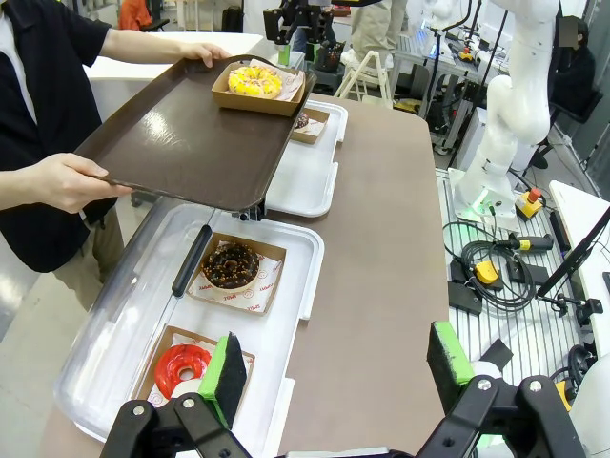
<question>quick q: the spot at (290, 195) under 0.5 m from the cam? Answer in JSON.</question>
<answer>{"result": false}</answer>
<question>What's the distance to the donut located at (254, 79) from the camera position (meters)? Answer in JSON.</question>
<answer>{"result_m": 0.544}</answer>
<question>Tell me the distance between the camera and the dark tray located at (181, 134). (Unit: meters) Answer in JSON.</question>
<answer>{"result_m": 0.504}</answer>
